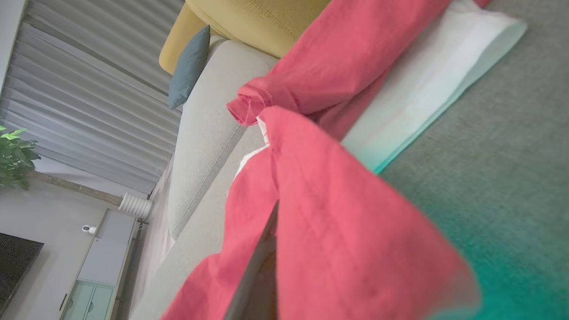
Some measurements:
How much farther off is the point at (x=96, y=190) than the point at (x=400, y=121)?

2.98 m.

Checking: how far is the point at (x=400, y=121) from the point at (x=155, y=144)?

roughly 4.09 m

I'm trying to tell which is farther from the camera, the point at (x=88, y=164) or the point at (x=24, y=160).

It would be the point at (x=88, y=164).

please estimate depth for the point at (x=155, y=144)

Depth: 3.70 m.

